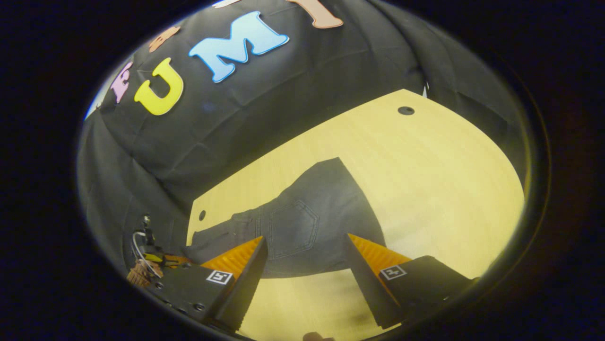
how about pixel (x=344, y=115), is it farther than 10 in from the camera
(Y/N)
Y.

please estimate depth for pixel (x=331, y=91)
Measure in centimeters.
58.7 cm.

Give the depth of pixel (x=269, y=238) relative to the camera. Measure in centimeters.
27.2 cm.

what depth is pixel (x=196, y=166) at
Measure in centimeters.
73.2 cm.

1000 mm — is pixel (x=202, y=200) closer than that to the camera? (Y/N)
Y.

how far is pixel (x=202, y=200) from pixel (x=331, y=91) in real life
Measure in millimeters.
875 mm.

